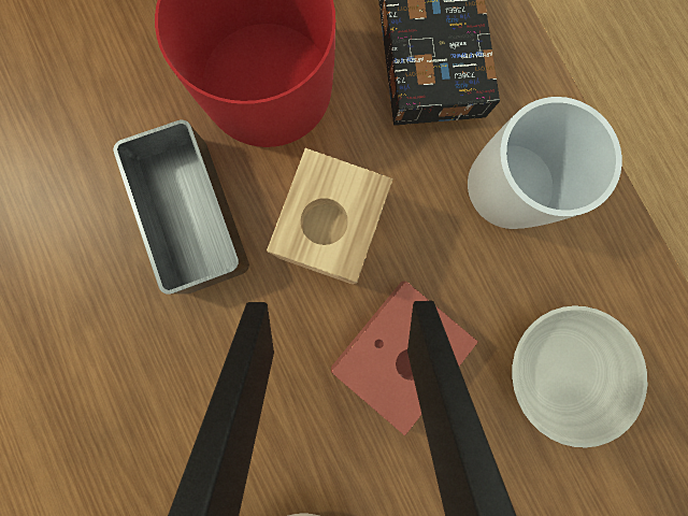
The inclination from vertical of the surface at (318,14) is 2°.
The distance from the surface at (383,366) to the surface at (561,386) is 143 mm.
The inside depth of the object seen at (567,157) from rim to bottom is 61 mm.
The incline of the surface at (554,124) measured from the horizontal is 89°.
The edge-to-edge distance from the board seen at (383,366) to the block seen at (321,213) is 28 mm.
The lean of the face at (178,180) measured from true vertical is 90°.
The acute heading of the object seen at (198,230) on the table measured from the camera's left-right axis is 69°.
